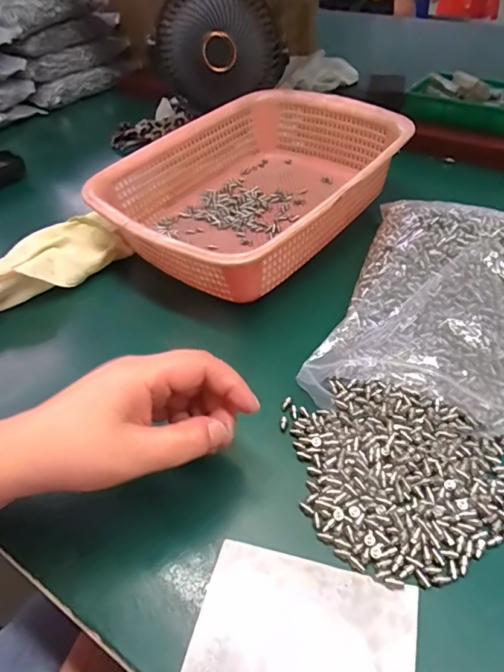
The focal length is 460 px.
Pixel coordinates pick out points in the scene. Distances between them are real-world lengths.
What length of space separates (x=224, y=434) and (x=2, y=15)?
0.767m

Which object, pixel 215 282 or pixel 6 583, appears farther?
pixel 6 583

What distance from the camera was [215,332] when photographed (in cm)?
40.7

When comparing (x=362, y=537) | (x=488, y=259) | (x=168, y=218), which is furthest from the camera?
(x=168, y=218)

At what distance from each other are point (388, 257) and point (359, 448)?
16.8cm

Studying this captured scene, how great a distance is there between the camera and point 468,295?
13.92 inches

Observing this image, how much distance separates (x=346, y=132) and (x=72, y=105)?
54.2 cm

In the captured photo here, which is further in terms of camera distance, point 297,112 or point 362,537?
point 297,112

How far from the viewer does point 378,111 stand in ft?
1.587

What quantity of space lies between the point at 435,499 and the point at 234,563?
0.408 feet

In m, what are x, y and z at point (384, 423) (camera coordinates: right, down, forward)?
(0.090, 0.060, 0.308)

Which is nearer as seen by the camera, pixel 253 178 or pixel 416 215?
pixel 416 215

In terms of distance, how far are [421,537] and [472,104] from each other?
558mm

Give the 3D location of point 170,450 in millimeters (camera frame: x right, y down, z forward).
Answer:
(-42, 60, 242)

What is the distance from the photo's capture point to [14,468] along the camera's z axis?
0.758 ft

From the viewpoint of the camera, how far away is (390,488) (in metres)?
0.277

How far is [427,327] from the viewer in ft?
1.165

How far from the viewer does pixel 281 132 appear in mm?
578

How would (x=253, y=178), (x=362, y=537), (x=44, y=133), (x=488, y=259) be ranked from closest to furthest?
(x=362, y=537) → (x=488, y=259) → (x=253, y=178) → (x=44, y=133)

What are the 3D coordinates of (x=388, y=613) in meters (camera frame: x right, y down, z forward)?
(0.071, 0.145, 0.233)

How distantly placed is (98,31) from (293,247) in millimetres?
693

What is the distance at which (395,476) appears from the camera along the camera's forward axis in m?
0.283

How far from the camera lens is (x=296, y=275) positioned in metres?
0.428
